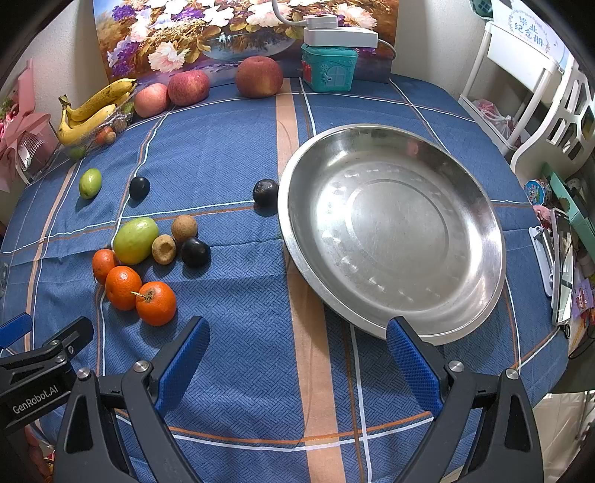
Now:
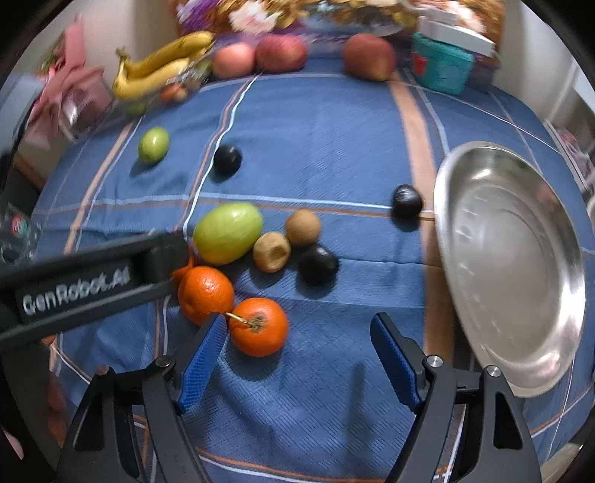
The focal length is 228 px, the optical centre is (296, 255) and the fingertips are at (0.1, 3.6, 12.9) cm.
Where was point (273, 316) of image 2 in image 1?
[161, 290]
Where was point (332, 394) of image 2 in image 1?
[216, 353]
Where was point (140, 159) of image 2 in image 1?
[81, 196]
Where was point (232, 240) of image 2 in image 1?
[135, 243]
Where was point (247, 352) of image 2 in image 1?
[149, 321]
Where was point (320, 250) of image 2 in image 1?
[192, 240]
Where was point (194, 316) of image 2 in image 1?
[115, 301]
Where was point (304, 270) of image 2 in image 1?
[184, 258]
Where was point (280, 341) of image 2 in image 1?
[170, 311]
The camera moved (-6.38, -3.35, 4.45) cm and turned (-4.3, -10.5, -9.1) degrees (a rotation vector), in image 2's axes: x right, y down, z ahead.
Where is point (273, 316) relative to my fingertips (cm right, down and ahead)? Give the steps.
Match in image 1: (161, 290)
Lens distortion: too large to triangulate
Estimated depth ≈ 12.3 cm
Right of the camera = (x − centre x) × depth / focal length = (273 − 296) × 12.3 / 228 = -1.2 cm
Down from the camera = (y − centre y) × depth / focal length = (316 − 255) × 12.3 / 228 = 3.3 cm
Offset = (right, down, depth) − fingertips = (-1.2, 3.3, 12.3) − (0.1, 3.6, 12.9) = (-1.3, -0.3, -0.6) cm
Between the fingers? yes
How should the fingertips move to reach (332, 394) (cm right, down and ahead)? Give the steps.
Match in image 1: (216, 353)
Lens distortion: too large to triangulate
Estimated depth ≈ 12.3 cm
Right of the camera ≈ 2.2 cm
Down from the camera ≈ 8.7 cm
Offset = (right, down, depth) − fingertips = (2.2, 8.7, 12.3) − (0.1, 3.6, 12.9) = (2.1, 5.1, -0.6) cm
Between the fingers? no
